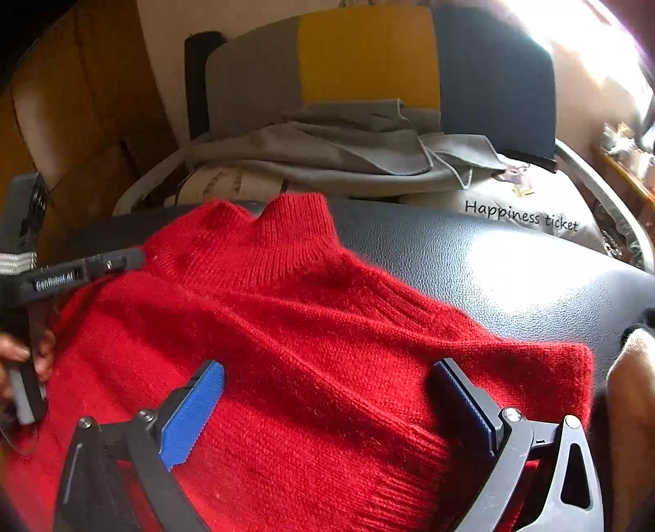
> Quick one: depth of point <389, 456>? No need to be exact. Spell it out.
Eight centimetres
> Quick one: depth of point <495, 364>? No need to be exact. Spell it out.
Ten centimetres
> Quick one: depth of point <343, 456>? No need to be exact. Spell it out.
Eight centimetres
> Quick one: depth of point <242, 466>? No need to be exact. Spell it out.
Eight centimetres
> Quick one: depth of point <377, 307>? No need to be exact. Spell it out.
Thirteen centimetres
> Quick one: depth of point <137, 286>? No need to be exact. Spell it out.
Fourteen centimetres
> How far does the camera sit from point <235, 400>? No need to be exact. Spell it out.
Ten centimetres
